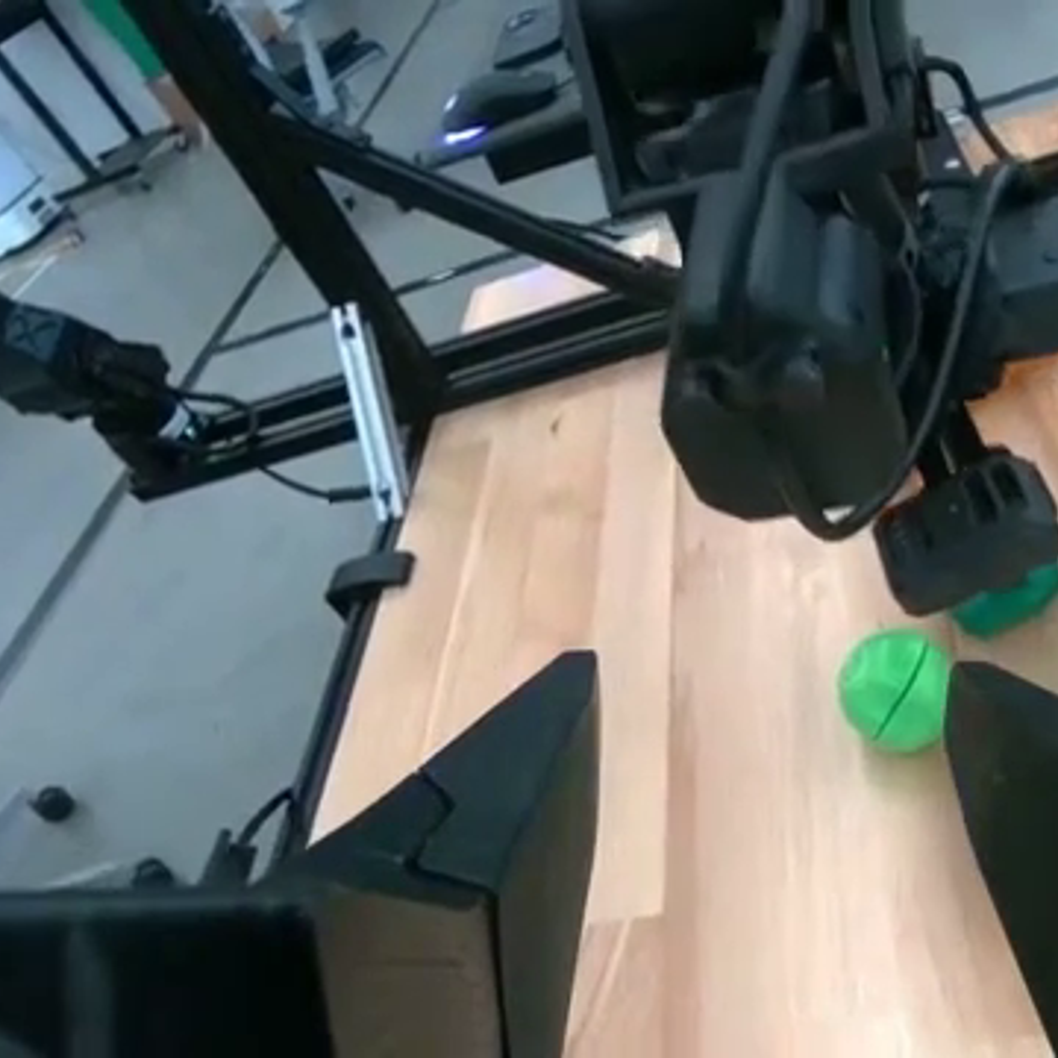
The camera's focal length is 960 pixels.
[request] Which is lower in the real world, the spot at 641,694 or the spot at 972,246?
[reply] the spot at 641,694
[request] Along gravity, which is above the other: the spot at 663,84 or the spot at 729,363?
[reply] the spot at 663,84
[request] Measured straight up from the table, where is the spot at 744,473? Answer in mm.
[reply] about 208 mm
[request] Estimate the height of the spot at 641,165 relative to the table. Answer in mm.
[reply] about 268 mm
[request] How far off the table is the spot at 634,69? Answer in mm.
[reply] about 288 mm
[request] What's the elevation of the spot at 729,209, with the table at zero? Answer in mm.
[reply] about 265 mm
